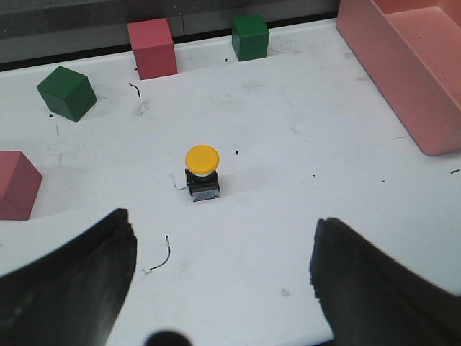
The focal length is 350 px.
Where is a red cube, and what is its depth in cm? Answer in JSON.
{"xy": [151, 39], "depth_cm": 51.1}
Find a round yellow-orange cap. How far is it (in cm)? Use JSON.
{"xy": [202, 158], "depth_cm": 38.1}
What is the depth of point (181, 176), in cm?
45.7
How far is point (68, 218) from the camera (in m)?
0.420
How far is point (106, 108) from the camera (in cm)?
51.7
